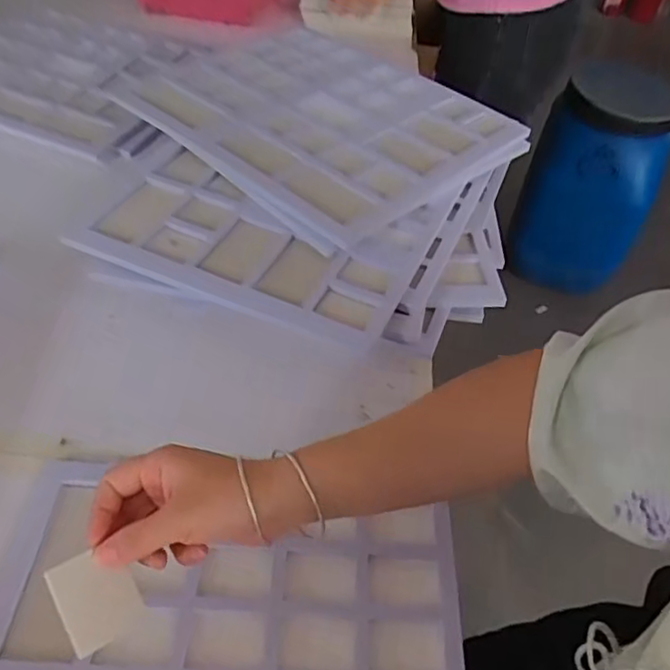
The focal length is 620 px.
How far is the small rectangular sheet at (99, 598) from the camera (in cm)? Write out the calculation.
Edges: (76, 555), (114, 640)
Actual size ≈ 5.6 cm
Apparent size = √((114 − 76)² + (640 − 555)²) = 93 px
Depth = focal length × actual size ÷ apparent size = 620 × 5.6 ÷ 93 = 37.3 cm
